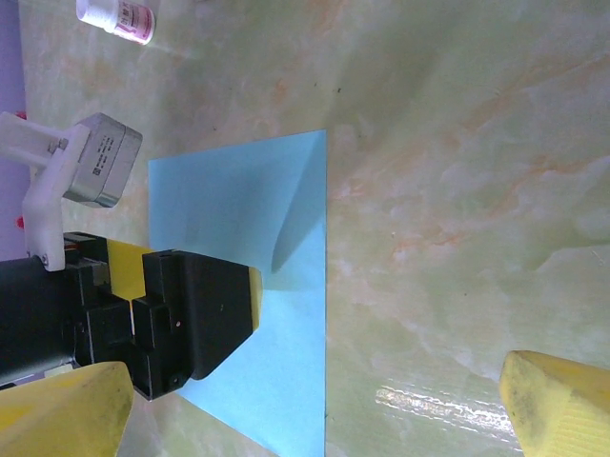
[INFO] closer to fingertips, the paper at (246,204) vs the bottle at (126,19): the paper
